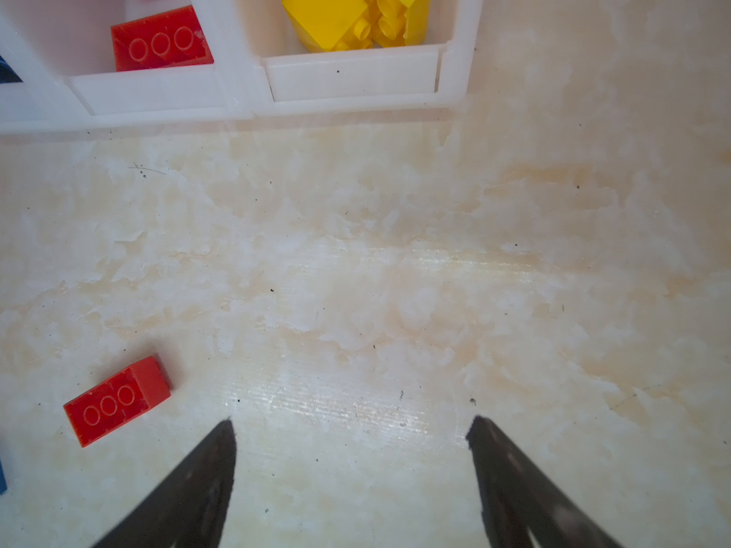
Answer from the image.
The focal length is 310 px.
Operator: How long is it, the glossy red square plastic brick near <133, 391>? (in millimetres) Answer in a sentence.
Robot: Tip to tip, the glossy red square plastic brick near <133, 391> measures about 69 millimeters.
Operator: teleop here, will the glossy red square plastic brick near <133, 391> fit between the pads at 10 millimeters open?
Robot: No
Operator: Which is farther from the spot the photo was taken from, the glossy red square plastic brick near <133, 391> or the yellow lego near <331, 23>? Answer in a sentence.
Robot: Seen from the camera, of the glossy red square plastic brick near <133, 391> and the yellow lego near <331, 23> the further one is the glossy red square plastic brick.
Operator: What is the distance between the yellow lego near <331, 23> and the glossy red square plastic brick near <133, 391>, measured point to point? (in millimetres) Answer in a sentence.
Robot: The direct distance between the yellow lego near <331, 23> and the glossy red square plastic brick near <133, 391> works out to 251 millimeters.
